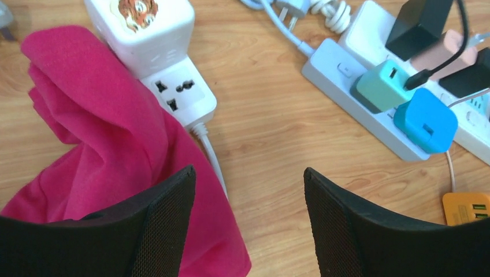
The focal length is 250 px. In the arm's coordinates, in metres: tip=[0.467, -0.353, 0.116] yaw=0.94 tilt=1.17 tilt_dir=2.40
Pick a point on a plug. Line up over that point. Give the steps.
Plug: pixel (378, 90)
Spot straight below the gripper: (224, 186)
Gap right in the image ~ 0.135 m
Gap up in the image ~ 0.091 m
Image right, in the arm's axes = (cos(yaw), sin(yaw)) = (cos(0.94), sin(0.94)) = (0.590, 0.808)
Image up, in the arm's axes = (-sin(yaw), cos(yaw)) = (-0.808, 0.590)
Move = gap right * image right + gap up * image up = 0.135 * (0.590, 0.808) + 0.091 * (-0.808, 0.590) = (0.006, 0.163) m
Target = tip + move = (0.467, -0.353) + (0.006, 0.163) = (0.473, -0.190) m
Distance to move = sqrt(0.006**2 + 0.163**2) = 0.163 m
Already lined up (within 0.02 m)? 0.163 >= 0.02, so no
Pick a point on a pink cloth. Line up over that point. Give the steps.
Pink cloth: pixel (103, 113)
Spot straight below the gripper: (224, 186)
Gap right in the image ~ -0.088 m
Gap up in the image ~ 0.032 m
Image right, in the arm's axes = (cos(yaw), sin(yaw)) = (cos(0.94), sin(0.94)) = (0.590, 0.808)
Image up, in the arm's axes = (-sin(yaw), cos(yaw)) = (-0.808, 0.590)
Move = gap right * image right + gap up * image up = -0.088 * (0.590, 0.808) + 0.032 * (-0.808, 0.590) = (-0.078, -0.052) m
Target = tip + move = (0.467, -0.353) + (-0.078, -0.052) = (0.389, -0.405) m
Distance to move = sqrt((-0.078)**2 + (-0.052)**2) = 0.094 m
Already lined up (within 0.02 m)? 0.094 >= 0.02, so no
